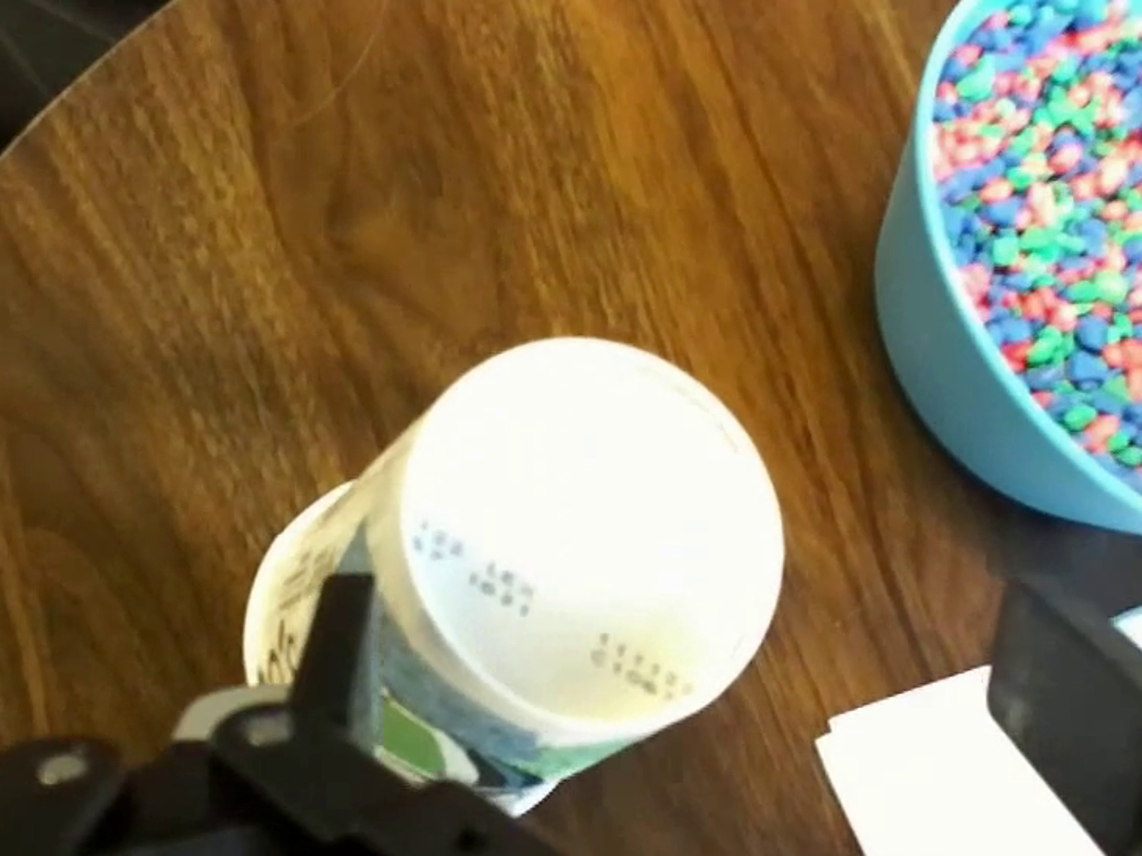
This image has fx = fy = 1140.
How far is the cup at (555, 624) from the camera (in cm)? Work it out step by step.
Actual span: about 5.5 cm
Edges: (398, 439), (648, 733)
Span in the image = sqrt((648 - 398)^2 + (733 - 439)^2) = 386 px
Distance = focal length * actual span / span in the image = 1140 * 5.5 / 386 = 16.2 cm
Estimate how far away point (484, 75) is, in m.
0.322
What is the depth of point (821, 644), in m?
0.300
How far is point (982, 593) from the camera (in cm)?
31.7
